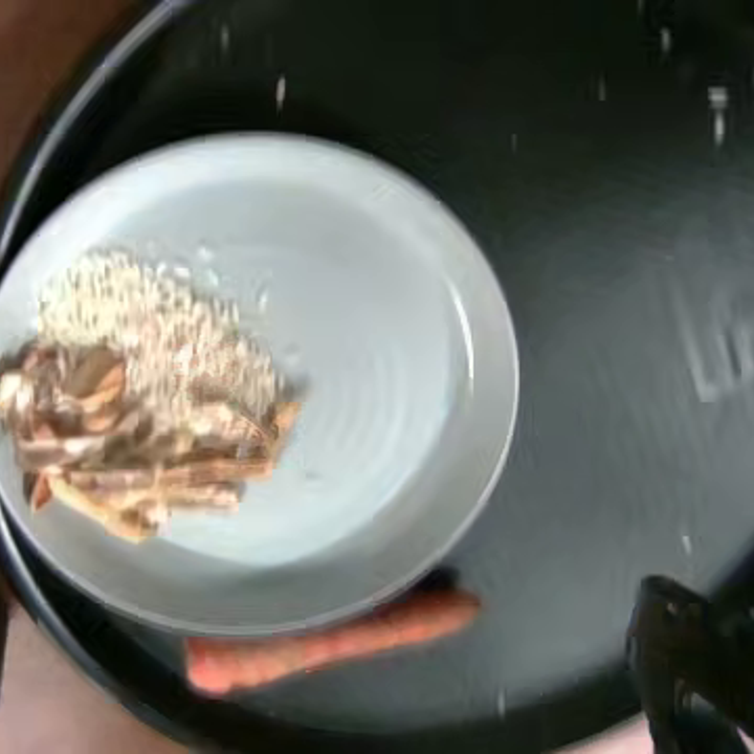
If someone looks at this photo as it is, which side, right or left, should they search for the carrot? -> Left.
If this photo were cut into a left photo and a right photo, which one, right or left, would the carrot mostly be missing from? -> Right.
